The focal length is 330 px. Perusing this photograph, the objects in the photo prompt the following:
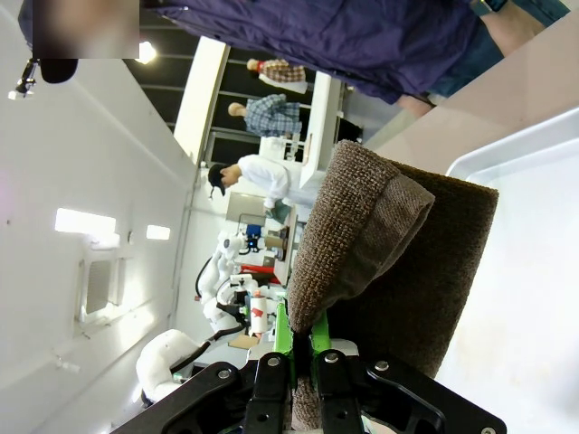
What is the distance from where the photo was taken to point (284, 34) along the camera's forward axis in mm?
511

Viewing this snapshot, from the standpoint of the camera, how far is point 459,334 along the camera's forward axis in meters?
0.361

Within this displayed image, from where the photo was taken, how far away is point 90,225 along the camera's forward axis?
249.6 cm

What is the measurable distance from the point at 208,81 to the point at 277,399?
20.452ft

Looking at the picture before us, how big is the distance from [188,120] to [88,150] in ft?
11.056

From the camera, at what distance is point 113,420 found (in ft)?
9.769

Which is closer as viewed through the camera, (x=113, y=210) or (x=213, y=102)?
(x=113, y=210)

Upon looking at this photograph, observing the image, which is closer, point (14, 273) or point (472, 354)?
point (472, 354)

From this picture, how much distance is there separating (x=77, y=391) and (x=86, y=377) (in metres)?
0.210

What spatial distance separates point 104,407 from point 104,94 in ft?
10.248

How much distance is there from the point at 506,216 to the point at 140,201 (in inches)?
150.72

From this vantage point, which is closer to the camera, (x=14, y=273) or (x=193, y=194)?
(x=14, y=273)

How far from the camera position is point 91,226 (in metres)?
2.533

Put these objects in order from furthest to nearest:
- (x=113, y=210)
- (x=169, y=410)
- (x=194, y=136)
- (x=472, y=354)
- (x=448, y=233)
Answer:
(x=194, y=136) → (x=113, y=210) → (x=472, y=354) → (x=448, y=233) → (x=169, y=410)

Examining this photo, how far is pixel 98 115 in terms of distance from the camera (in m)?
2.323

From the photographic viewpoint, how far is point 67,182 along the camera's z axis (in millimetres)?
2066

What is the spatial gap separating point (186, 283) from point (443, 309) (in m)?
5.727

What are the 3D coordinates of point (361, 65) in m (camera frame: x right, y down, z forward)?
(0.130, -0.286, 0.549)

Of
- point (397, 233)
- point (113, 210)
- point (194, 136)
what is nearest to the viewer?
point (397, 233)

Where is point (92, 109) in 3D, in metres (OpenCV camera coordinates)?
(-1.571, -0.899, 2.214)

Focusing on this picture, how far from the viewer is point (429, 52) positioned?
18.87 inches

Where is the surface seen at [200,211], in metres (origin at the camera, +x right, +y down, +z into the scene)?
(-1.569, -0.200, 5.684)

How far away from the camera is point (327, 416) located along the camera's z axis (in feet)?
0.256
